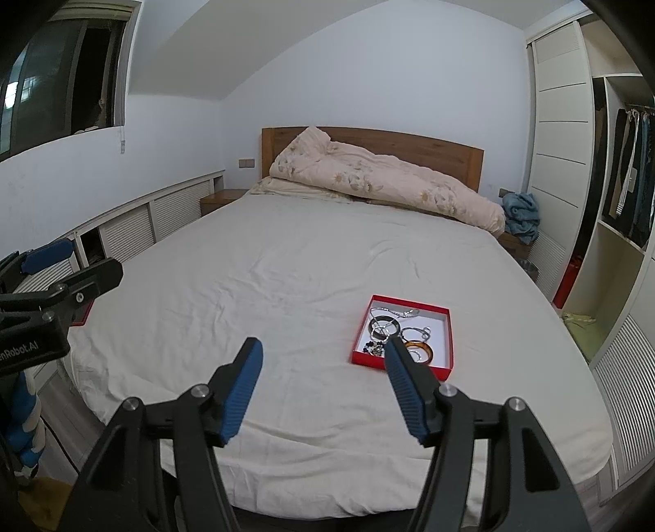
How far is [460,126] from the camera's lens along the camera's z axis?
4.890ft

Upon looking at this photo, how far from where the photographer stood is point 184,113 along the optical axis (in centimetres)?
140.1

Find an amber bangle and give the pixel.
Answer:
(419, 351)

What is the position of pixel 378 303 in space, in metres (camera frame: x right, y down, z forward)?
(0.136, 0.071, 0.625)

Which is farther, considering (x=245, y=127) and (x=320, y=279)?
(x=245, y=127)

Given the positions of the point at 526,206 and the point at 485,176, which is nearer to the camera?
the point at 526,206

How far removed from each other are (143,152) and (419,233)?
1.75 meters

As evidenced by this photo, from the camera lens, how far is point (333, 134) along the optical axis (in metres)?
1.75

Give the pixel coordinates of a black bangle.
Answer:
[383,324]

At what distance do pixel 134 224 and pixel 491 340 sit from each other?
6.361 ft

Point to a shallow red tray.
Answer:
(450, 340)

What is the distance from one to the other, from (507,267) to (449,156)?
112.9 cm

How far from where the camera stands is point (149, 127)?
1141 millimetres

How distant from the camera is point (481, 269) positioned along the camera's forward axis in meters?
0.87

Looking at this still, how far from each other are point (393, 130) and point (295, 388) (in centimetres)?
190.5

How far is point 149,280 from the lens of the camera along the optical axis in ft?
2.25

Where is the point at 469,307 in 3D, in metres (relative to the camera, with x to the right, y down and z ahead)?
(0.421, 0.096, 0.640)

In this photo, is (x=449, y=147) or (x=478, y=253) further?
(x=449, y=147)

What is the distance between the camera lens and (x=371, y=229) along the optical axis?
45.52 inches

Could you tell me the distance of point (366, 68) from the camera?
4.775 ft
